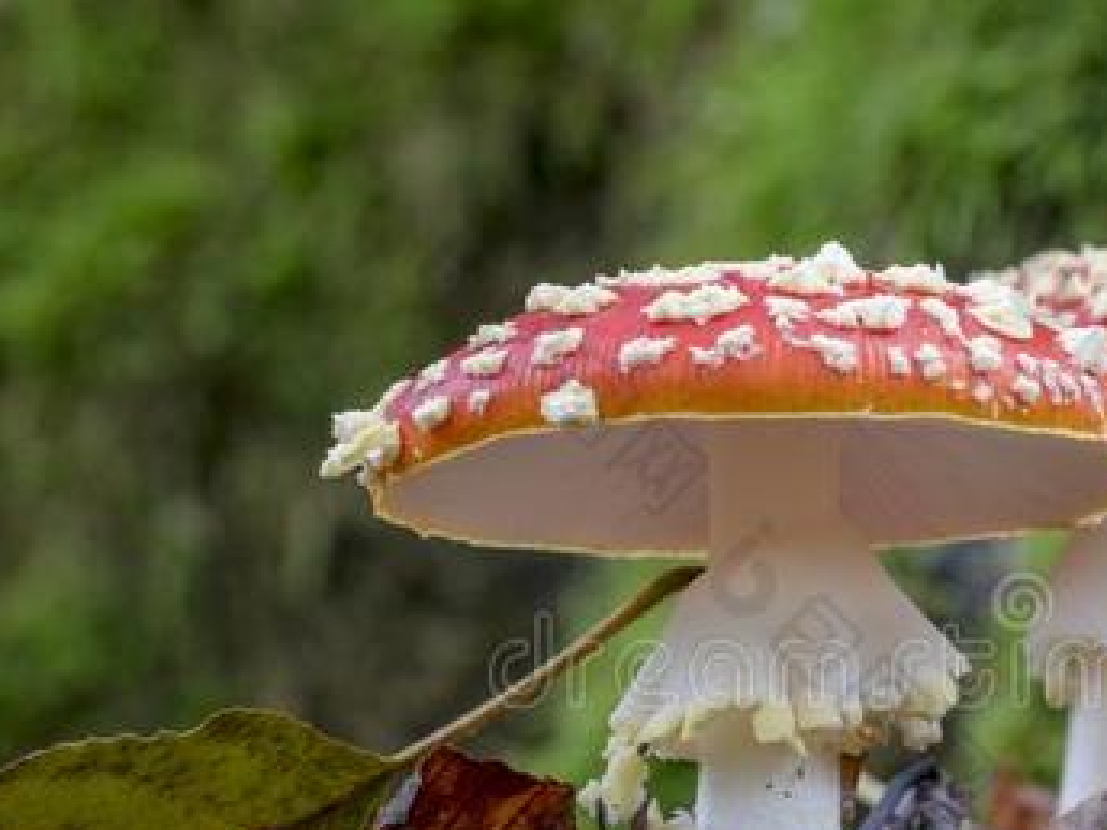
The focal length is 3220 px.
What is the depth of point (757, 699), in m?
0.44
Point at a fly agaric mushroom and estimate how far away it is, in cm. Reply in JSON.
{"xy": [773, 516], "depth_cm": 44.6}
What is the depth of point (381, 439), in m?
0.42
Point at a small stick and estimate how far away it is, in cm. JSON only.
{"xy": [551, 667], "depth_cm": 45.0}
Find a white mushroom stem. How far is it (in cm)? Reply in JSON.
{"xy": [780, 693], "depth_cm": 44.4}
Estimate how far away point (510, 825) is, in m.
0.41
